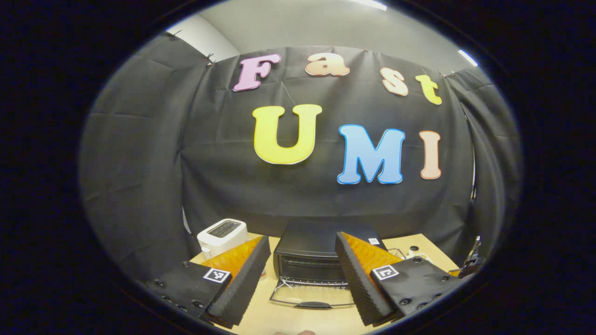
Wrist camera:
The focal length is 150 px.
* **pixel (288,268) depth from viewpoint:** 0.420 m.
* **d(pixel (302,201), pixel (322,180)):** 0.154 m.
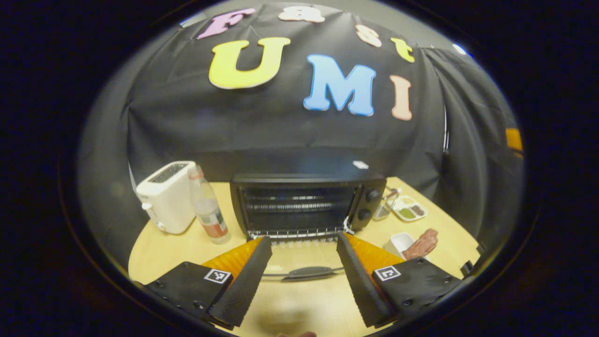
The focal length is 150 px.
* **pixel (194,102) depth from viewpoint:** 0.446 m.
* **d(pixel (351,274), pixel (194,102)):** 0.732 m.
